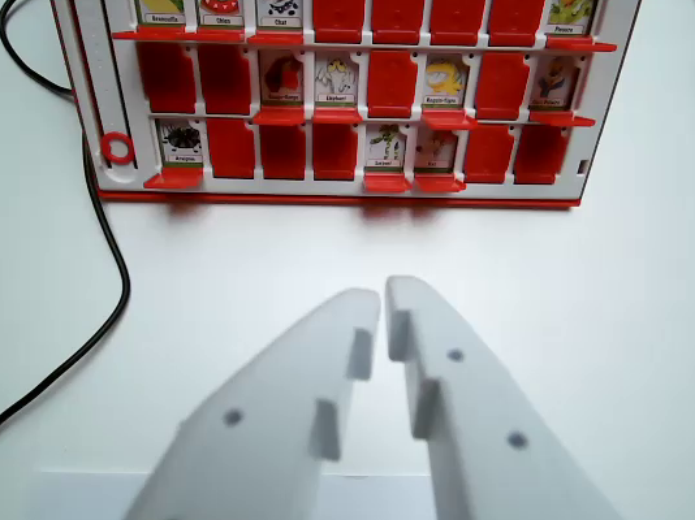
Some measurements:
1. Tell me the distance from the viewpoint to the spot at x=162, y=13.
About 23.5 centimetres.
2. If you measured from the camera, would the spot at x=516, y=285 or the spot at x=513, y=37 be closer?
The spot at x=513, y=37.
3. Camera-wise, the spot at x=155, y=377 or the spot at x=614, y=156, which is closer?
The spot at x=155, y=377.
4. depth of the spot at x=125, y=77
About 24.5 centimetres.
5. Tell me the distance from the viewpoint to the spot at x=218, y=128.
About 26.2 centimetres.
6. How far is the spot at x=125, y=77 to the spot at x=614, y=156?
About 31.6 centimetres.
7. The spot at x=155, y=377 is how far from the spot at x=162, y=13?
About 19.9 centimetres.
